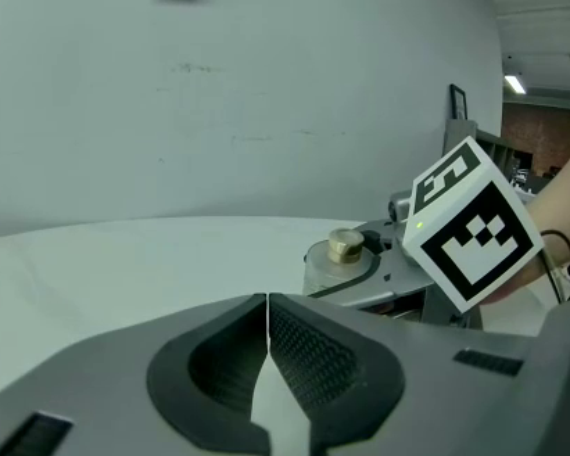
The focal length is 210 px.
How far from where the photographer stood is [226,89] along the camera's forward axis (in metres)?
0.363

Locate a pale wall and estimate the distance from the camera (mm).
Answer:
(172, 93), 325 mm

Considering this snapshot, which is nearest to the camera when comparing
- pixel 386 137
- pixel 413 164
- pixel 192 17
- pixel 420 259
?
pixel 420 259

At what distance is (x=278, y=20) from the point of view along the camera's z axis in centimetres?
32.9

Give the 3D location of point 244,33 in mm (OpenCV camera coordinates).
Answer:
(-79, -404, 321)

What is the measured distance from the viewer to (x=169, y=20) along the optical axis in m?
0.252

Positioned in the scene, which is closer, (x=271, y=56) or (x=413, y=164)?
(x=271, y=56)

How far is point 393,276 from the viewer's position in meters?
0.136

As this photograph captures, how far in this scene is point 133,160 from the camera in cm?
35.0

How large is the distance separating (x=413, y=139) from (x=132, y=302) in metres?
0.886

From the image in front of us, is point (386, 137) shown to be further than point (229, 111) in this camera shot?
Yes

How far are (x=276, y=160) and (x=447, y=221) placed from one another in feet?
1.401

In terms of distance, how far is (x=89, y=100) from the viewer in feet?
0.852

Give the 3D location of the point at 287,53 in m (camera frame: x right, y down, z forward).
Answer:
(0.013, -0.390, 0.373)

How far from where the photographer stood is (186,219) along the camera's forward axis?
43.2 cm

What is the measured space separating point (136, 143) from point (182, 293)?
30.7 cm

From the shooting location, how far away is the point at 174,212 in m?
0.433

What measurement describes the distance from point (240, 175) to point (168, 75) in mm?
264

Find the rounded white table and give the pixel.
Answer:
[32,272]
